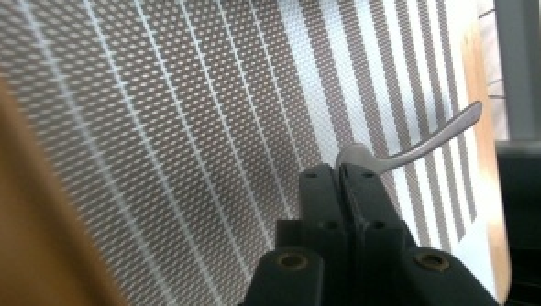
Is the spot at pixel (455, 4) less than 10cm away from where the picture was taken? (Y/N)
N
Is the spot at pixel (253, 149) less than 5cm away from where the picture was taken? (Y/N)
N
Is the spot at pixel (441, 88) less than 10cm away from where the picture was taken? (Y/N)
N
